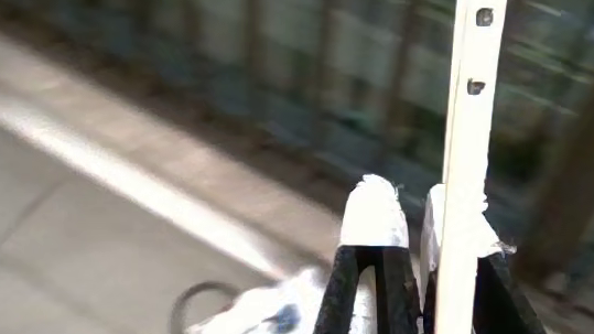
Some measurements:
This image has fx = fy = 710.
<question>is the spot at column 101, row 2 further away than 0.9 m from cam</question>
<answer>yes</answer>
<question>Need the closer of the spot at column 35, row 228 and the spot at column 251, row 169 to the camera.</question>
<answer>spot at column 251, row 169</answer>
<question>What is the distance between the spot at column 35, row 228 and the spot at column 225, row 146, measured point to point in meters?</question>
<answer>0.54</answer>
